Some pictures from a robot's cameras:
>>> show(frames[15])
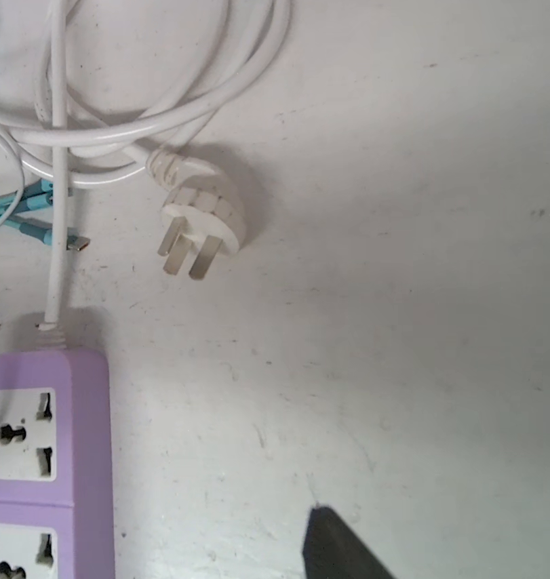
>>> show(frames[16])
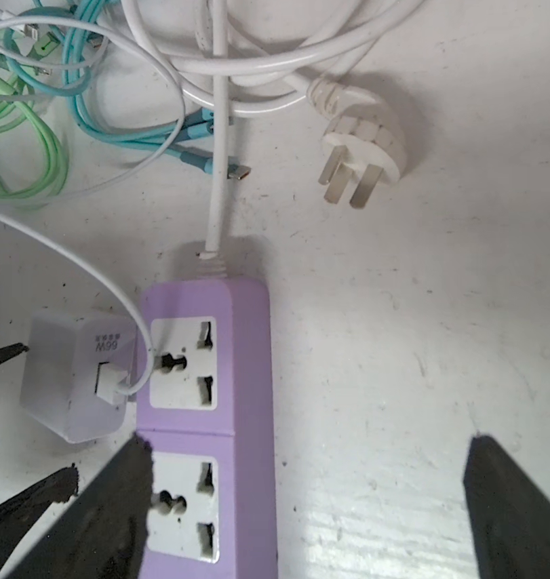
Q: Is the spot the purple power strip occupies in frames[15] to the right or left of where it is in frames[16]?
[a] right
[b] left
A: b
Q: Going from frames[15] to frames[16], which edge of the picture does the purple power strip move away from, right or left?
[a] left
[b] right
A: a
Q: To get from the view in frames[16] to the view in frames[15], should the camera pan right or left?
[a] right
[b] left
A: a
